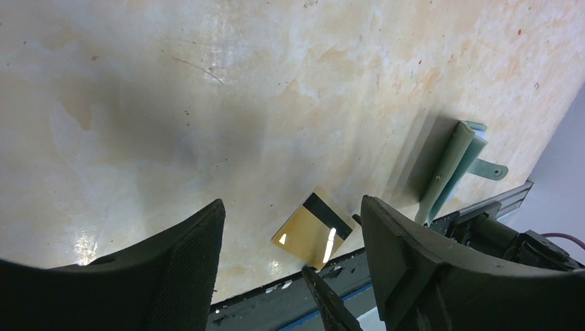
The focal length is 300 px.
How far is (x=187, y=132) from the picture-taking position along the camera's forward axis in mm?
143

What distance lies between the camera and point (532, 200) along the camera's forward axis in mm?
706

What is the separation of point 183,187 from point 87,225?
0.045 meters

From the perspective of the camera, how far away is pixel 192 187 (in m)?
0.158

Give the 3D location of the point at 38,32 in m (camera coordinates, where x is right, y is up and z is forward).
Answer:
(-0.085, 0.044, 0.097)

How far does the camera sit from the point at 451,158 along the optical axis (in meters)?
0.306

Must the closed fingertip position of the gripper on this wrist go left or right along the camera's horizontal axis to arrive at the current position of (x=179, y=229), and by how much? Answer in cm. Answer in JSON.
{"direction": "left", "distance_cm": 4.1}

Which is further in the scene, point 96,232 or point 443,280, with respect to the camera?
point 96,232

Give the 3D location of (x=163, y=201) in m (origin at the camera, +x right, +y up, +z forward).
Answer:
(-0.068, -0.018, 0.152)

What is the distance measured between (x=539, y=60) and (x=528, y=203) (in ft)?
1.566

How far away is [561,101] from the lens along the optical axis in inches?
21.16

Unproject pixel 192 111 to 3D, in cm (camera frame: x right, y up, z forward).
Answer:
(-4.9, 2.6, 14.0)

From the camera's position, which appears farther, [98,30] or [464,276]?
[98,30]

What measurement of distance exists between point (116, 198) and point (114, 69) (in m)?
0.058

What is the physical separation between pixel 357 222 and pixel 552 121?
1.730 feet

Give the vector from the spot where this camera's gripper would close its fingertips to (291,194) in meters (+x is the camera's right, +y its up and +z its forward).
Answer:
(-0.004, -0.001, 0.059)

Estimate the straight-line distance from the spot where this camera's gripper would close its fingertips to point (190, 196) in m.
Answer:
0.058

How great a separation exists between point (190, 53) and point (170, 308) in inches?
3.93

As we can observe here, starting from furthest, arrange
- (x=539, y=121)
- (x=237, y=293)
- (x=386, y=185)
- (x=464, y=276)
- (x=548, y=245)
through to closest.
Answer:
(x=539, y=121), (x=548, y=245), (x=386, y=185), (x=237, y=293), (x=464, y=276)

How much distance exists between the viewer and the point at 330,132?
8.00 inches

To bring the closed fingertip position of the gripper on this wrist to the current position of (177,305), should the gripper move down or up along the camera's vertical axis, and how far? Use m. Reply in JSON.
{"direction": "down", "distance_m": 0.023}

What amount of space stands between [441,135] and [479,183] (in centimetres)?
21.0

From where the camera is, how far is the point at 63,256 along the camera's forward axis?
5.28 inches

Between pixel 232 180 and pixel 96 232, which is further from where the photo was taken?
pixel 232 180

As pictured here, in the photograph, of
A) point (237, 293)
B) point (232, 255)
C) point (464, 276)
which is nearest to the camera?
point (464, 276)

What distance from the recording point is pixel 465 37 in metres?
0.252

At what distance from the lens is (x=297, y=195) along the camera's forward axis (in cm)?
21.3
